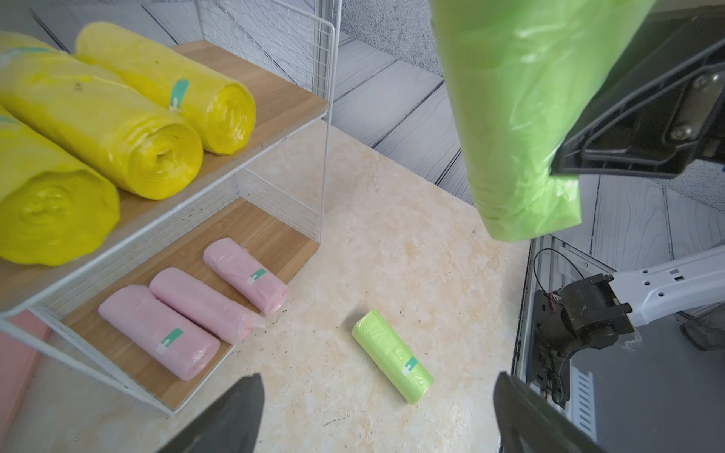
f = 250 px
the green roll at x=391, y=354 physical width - 4.9 cm
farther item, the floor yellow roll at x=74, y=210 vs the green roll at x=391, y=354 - The green roll
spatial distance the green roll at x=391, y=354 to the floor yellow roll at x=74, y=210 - 33.1 cm
